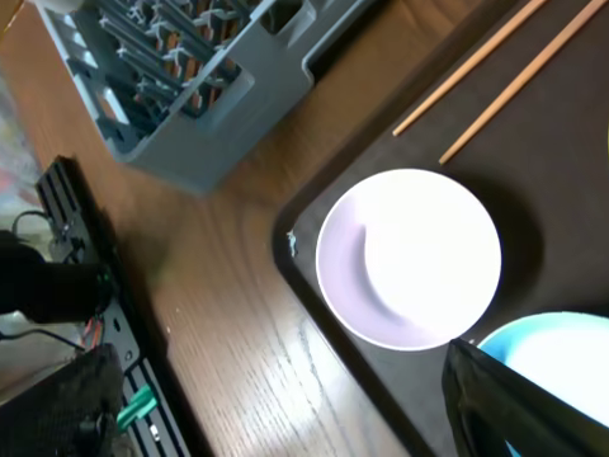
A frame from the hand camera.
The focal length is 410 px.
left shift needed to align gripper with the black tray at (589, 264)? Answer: no
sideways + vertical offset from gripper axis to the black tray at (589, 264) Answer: You'd move 19.8 centimetres right and 5.7 centimetres down.
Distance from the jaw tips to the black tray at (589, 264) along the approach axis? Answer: Roughly 15.4 centimetres ahead of the tips.
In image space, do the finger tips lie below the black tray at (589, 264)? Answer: Yes.
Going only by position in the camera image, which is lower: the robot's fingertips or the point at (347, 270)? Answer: The robot's fingertips are lower in the camera image.
